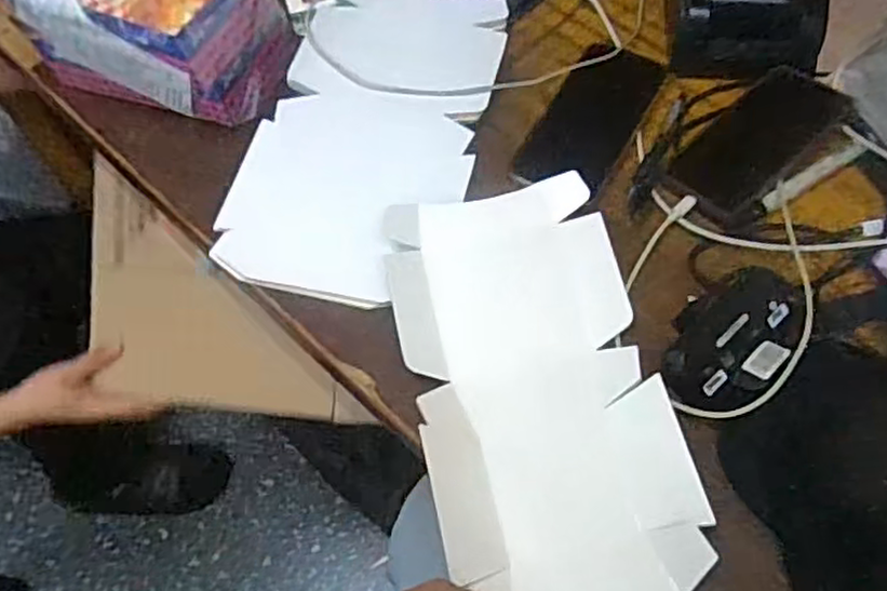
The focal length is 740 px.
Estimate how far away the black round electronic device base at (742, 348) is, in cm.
52.3
